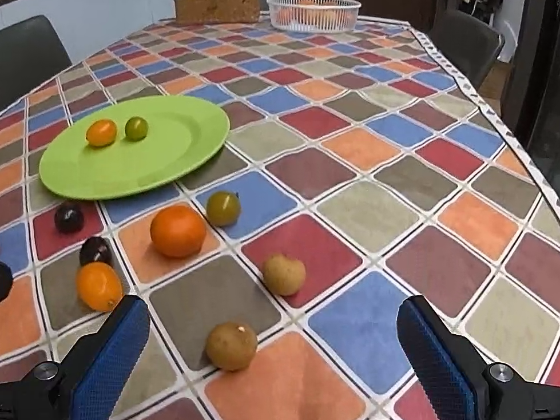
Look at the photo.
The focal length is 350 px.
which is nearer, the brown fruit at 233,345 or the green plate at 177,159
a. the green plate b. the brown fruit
b.
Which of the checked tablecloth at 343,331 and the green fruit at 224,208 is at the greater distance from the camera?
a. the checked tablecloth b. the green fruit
b.
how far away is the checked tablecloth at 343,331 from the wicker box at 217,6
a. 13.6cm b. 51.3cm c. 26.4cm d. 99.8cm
d.
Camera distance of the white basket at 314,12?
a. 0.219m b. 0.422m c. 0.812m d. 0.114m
c.
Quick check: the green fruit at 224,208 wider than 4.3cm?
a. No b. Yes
a.
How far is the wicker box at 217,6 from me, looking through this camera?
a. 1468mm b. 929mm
b.
